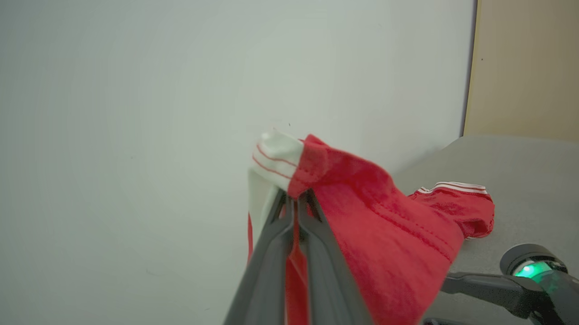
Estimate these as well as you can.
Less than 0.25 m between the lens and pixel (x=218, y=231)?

no

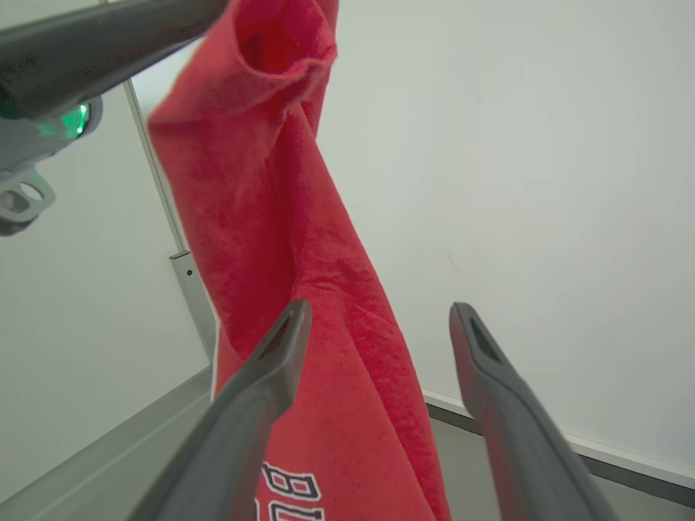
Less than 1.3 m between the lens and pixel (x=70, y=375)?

yes

